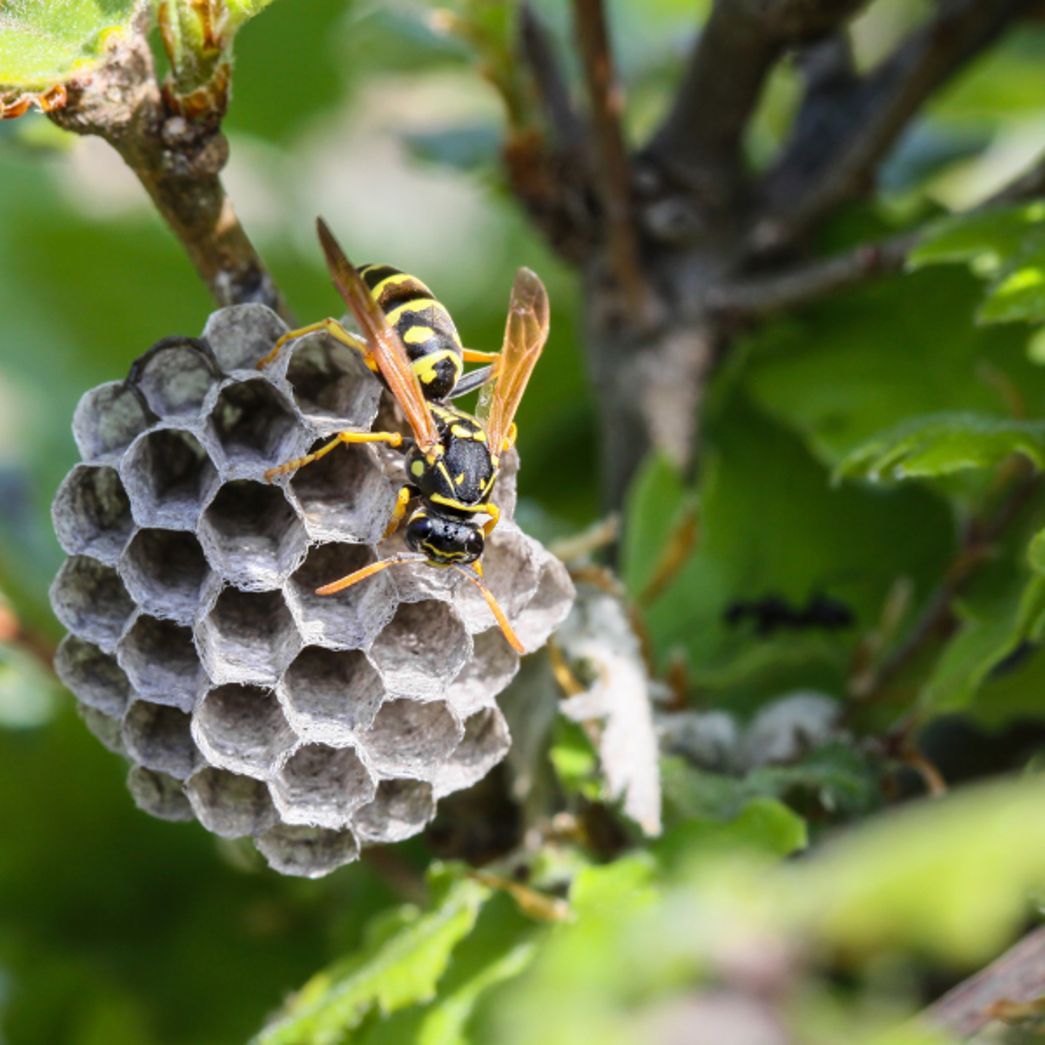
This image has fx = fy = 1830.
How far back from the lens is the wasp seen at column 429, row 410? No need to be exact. 9 centimeters
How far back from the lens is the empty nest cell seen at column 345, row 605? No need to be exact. 9 centimeters
